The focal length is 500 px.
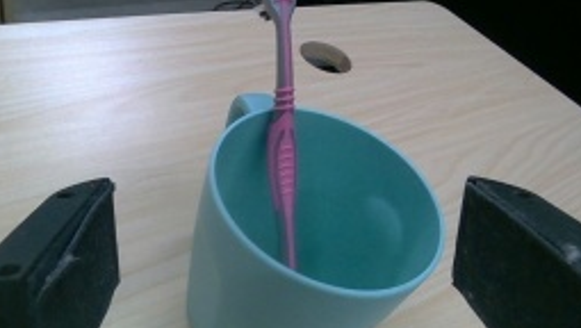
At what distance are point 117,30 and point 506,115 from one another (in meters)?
0.35

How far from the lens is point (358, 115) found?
1.314ft

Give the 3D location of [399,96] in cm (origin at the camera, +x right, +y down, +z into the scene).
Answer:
(9.2, -5.7, 43.9)

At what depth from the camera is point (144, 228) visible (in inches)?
10.19

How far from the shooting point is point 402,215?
8.09 inches

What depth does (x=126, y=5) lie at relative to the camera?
167.7cm

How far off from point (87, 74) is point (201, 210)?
21.2 cm

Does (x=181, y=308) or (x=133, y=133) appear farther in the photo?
(x=133, y=133)

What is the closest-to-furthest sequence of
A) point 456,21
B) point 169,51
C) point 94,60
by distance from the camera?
point 94,60, point 169,51, point 456,21

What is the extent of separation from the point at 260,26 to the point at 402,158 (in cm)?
29.2

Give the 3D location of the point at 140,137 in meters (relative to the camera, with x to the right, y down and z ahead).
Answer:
(-0.096, -0.017, 0.306)

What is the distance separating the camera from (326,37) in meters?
0.48

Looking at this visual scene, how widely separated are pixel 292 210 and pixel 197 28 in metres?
0.27

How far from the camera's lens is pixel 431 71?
493mm

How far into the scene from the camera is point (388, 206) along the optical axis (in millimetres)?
211

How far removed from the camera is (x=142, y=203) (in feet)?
0.89

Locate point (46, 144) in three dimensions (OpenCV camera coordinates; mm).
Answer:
(-144, -12, 278)

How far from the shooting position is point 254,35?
0.44 metres

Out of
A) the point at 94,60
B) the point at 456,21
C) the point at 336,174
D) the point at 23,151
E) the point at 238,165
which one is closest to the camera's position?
the point at 238,165

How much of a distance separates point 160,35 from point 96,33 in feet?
0.17

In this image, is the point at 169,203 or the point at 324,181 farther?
the point at 169,203

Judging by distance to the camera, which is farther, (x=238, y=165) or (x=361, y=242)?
(x=361, y=242)

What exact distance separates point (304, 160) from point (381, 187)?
3.5cm
